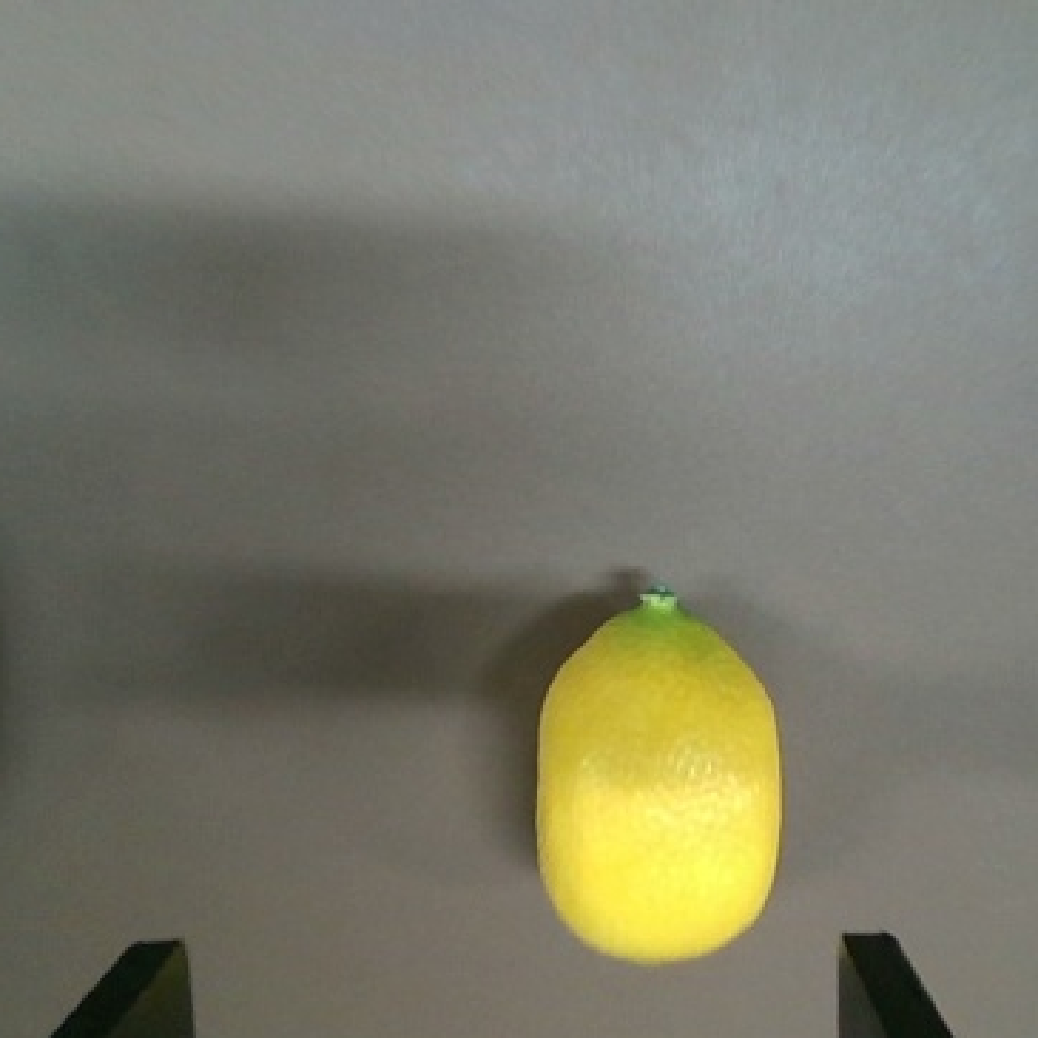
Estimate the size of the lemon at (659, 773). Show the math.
Real span ≈ 8.8 cm
Opposite edges: (659, 590), (659, 965)
Span in the image = 965 − 590 = 375 px
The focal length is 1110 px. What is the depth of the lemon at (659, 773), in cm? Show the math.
Distance = focal length × real span / span in the image = 1110 × 8.8 / 375 = 26.0 cm
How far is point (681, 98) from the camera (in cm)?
25.7
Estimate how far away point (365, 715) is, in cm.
29.4
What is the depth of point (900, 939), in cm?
31.8
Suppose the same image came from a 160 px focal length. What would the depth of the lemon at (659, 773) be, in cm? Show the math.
Distance = focal length × real span / span in the image = 160 × 8.8 / 375 = 3.8 cm
